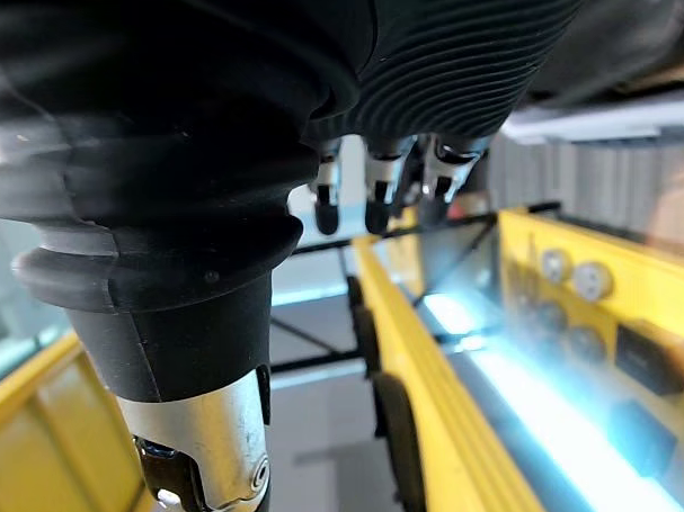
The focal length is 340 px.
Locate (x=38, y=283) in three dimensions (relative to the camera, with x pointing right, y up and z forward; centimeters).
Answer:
(-5.6, -0.5, 6.0)

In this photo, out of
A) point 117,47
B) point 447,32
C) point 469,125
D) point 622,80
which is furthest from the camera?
point 622,80

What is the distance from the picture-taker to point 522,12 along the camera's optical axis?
0.078 meters

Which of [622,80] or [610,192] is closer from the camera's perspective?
[622,80]

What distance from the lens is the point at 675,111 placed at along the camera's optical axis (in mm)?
244

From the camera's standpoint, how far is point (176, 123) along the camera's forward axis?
0.176ft

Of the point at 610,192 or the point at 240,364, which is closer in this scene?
the point at 240,364

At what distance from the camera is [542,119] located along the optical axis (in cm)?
38.3

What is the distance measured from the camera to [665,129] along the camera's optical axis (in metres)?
0.266

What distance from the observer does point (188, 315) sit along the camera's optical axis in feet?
0.229

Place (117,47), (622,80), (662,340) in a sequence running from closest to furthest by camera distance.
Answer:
(117,47)
(622,80)
(662,340)

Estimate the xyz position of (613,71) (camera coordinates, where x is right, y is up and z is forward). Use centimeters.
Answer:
(19.0, 12.9, 24.9)

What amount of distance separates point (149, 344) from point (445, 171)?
128 mm

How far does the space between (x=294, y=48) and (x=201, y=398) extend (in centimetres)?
7.7

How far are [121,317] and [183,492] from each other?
6.8cm

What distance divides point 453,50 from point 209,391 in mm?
97

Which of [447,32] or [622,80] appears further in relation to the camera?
[622,80]

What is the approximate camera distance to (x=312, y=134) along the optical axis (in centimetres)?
10.2

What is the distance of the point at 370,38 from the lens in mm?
65

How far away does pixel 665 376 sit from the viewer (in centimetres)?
58.2

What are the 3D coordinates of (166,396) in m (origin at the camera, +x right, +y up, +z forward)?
(-0.042, -0.034, 0.079)

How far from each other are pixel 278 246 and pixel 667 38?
28.8 cm

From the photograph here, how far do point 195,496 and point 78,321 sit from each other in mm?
70
